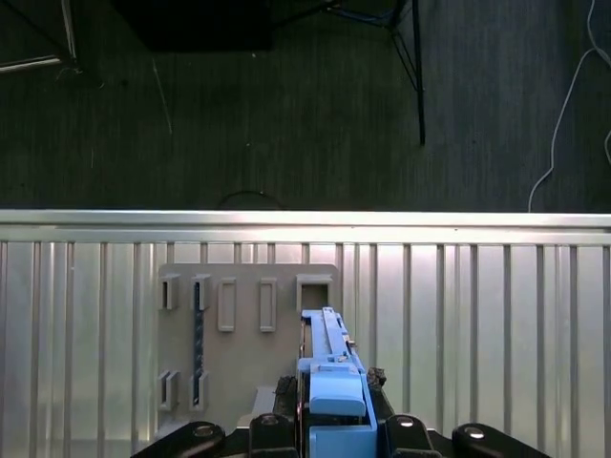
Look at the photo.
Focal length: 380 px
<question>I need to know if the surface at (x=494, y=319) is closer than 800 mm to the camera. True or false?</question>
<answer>True</answer>
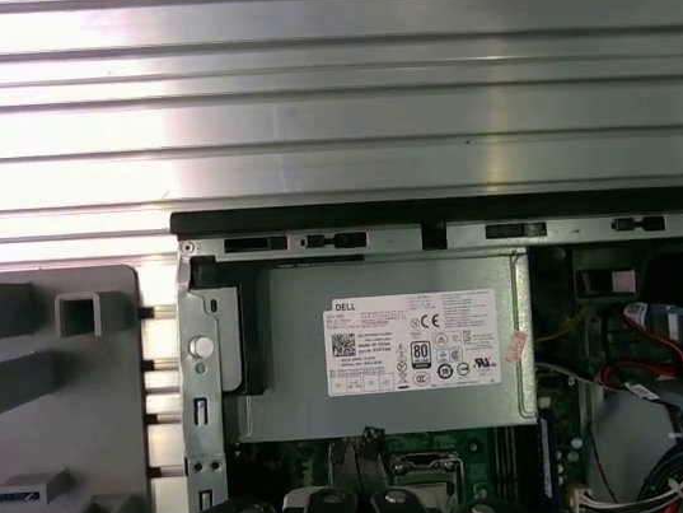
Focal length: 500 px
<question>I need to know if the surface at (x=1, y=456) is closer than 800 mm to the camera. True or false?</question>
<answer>True</answer>
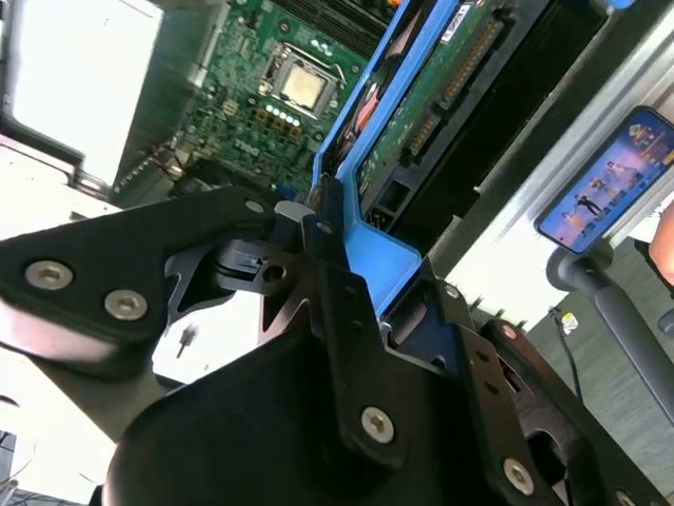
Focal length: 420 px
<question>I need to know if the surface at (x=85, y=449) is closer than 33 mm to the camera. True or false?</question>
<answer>False</answer>
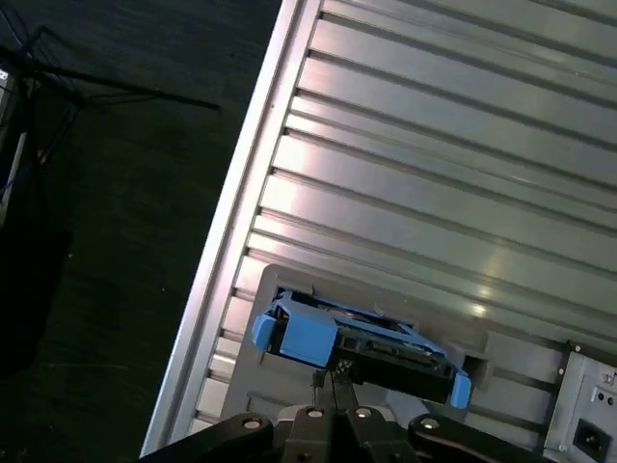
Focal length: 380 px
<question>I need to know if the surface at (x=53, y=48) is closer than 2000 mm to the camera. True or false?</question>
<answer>True</answer>
